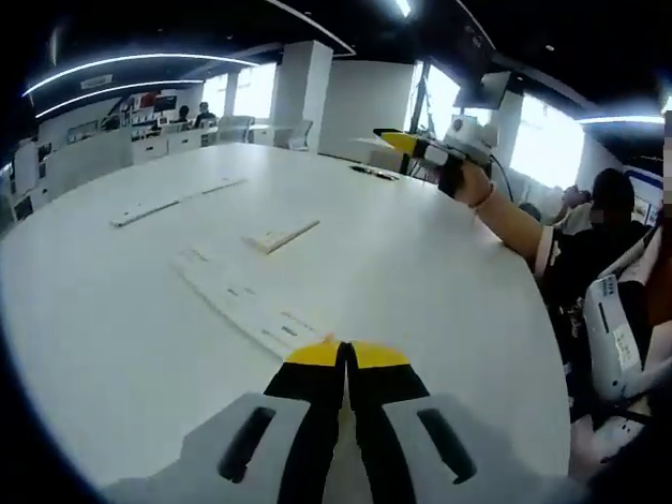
<question>What's the spatial distance between the surface at (x=295, y=339) and the surface at (x=446, y=156)?</question>
<answer>Roughly 0.30 m in a straight line.</answer>
<question>distance from camera to the surface at (x=177, y=374)?</question>
<answer>The camera is 0.11 m from the surface at (x=177, y=374).</answer>
<question>Is it more than 0.3 m from the camera to the surface at (x=295, y=339)? (Y/N)</question>
<answer>N.</answer>
<question>I want the one farther from the camera, the surface at (x=363, y=237) or the surface at (x=229, y=260).</question>
<answer>The surface at (x=363, y=237) is deeper.</answer>
<question>What distance is the surface at (x=210, y=184) from the camera at?</question>
<answer>Depth: 0.41 m.</answer>
